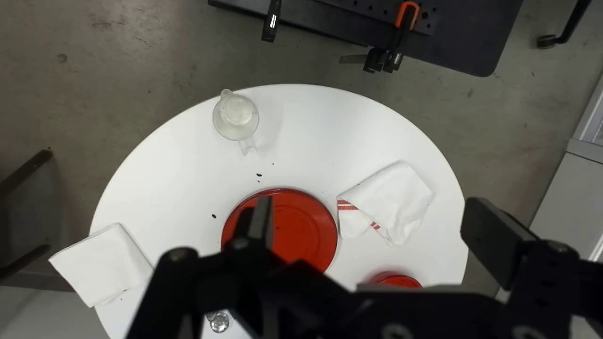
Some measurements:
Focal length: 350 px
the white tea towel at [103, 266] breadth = 17.0 cm
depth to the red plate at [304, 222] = 76.8 cm
